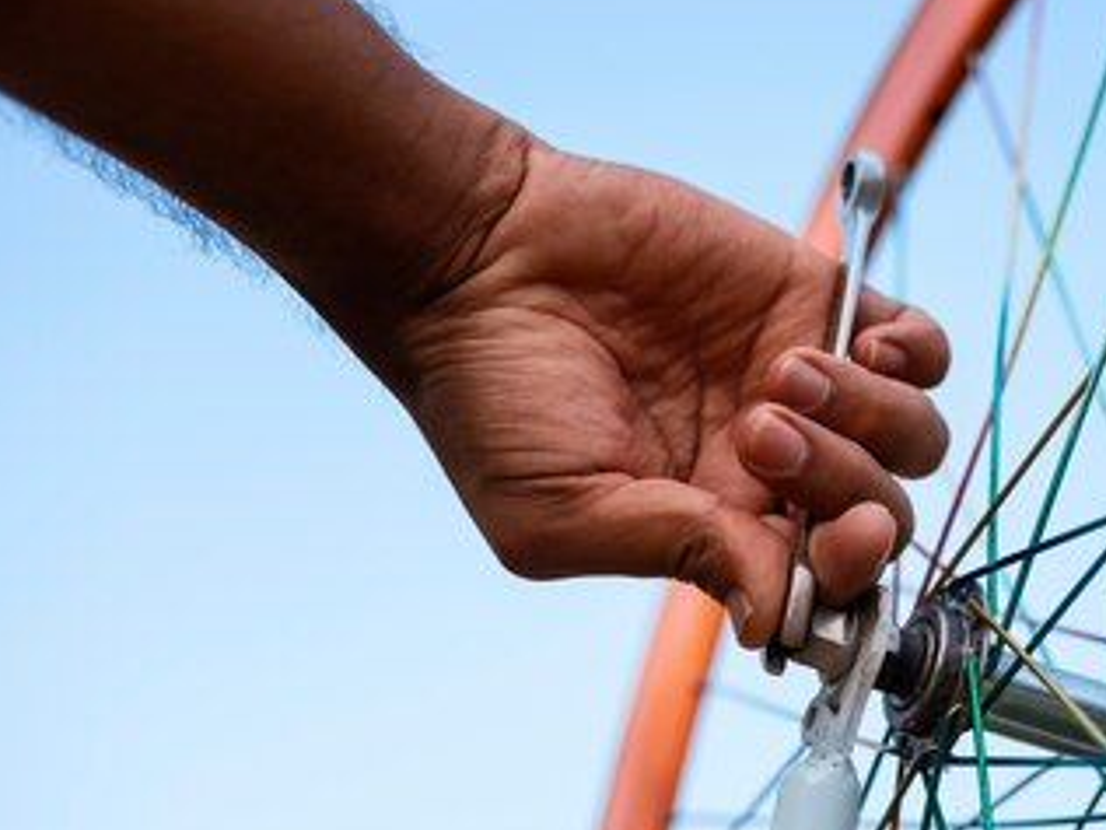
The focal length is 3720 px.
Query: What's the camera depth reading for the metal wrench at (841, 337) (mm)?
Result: 855
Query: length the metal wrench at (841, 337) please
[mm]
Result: 123
